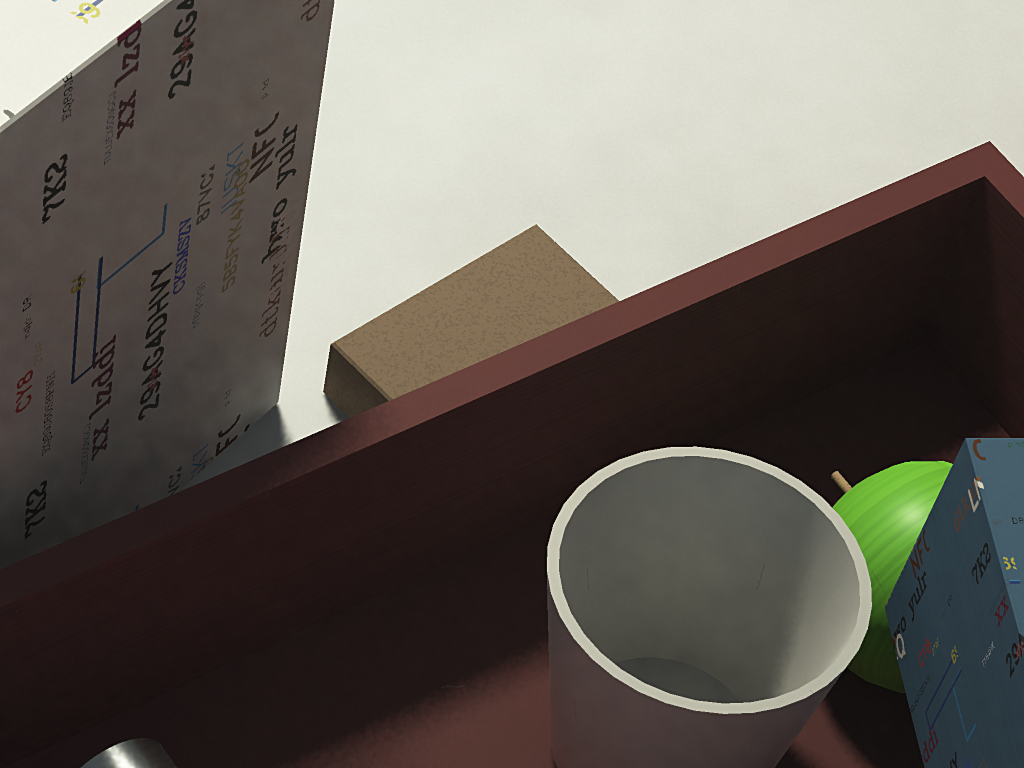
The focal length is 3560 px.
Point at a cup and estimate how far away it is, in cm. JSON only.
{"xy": [696, 612], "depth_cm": 93.8}
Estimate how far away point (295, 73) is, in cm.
88.0
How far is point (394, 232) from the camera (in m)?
1.043
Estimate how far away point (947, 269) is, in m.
1.014
